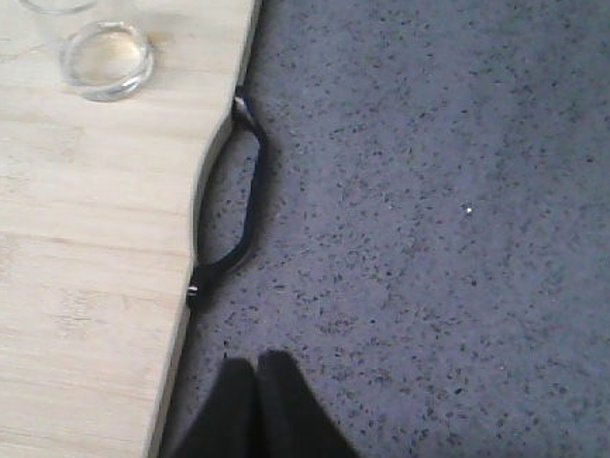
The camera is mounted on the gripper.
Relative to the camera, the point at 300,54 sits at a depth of 36.0 centimeters.
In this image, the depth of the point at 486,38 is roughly 36.3 centimeters.
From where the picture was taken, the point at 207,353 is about 28.4 centimeters away.
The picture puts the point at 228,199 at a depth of 31.9 centimeters.
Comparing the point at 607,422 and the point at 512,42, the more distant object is the point at 512,42.
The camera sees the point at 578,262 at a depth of 30.2 centimeters.
